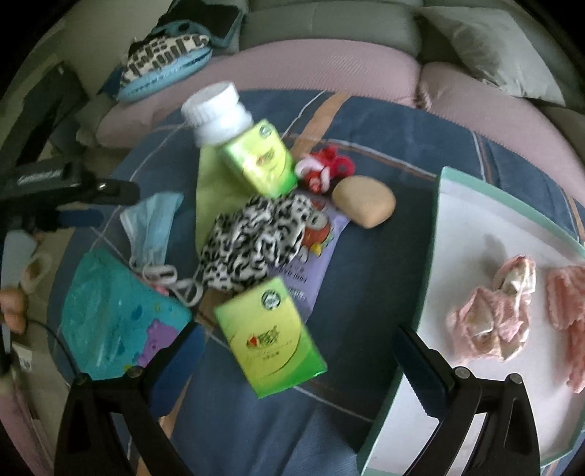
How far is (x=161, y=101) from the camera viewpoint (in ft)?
1.667

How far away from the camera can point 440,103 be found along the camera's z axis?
0.270 meters

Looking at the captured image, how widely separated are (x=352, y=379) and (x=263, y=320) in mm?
69

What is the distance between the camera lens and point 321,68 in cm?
34.4

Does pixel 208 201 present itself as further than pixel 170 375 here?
Yes

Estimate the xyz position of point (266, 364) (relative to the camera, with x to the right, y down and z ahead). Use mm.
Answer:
(-16, 59, 115)

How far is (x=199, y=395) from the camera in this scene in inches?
5.19

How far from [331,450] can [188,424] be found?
0.106m

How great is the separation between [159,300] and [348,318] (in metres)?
0.127

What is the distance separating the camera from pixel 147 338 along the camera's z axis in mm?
116

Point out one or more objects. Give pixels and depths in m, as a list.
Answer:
- green box (269, 339): 0.117 m
- green cloth (210, 190): 0.197 m
- white tray (475, 220): 0.150 m

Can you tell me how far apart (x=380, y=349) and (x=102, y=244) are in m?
0.330

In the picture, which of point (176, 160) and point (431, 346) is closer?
point (431, 346)

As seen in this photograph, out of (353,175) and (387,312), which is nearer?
(387,312)

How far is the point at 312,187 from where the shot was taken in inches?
6.87

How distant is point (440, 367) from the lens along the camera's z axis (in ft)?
0.212

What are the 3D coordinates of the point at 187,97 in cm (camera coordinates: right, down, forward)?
(-28.9, -42.8, 43.5)

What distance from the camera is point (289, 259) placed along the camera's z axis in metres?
0.140
